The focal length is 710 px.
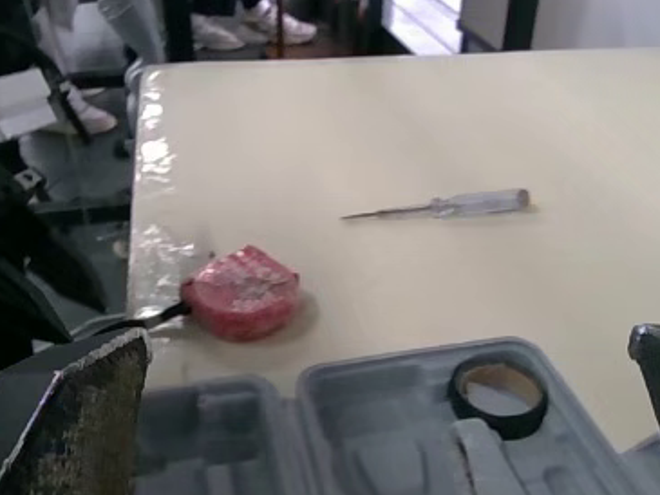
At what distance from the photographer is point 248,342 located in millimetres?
373

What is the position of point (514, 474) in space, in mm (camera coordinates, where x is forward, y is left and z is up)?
(275, -73, -90)

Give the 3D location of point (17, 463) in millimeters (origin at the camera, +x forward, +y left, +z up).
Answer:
(61, 28, -19)

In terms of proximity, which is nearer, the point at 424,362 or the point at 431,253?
the point at 424,362

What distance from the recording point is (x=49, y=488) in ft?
0.215

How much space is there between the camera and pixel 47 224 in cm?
43.6

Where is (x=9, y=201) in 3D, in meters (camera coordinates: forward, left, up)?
(0.380, 0.171, 0.024)

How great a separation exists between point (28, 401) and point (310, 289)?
1.129 feet

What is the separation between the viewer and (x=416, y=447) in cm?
29.3

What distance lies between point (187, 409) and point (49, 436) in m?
0.249

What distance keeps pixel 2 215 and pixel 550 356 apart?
29.9cm

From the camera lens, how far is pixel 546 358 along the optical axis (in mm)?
328

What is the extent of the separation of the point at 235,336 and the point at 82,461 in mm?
300

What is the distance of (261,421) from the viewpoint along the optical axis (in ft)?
0.986

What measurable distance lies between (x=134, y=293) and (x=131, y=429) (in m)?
0.328

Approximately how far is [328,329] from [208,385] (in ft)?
0.290

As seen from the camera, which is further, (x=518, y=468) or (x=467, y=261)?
(x=467, y=261)

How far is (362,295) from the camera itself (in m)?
0.404

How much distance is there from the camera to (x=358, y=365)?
0.322 meters

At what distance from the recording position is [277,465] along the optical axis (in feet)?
0.911

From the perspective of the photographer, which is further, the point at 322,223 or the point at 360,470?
the point at 322,223
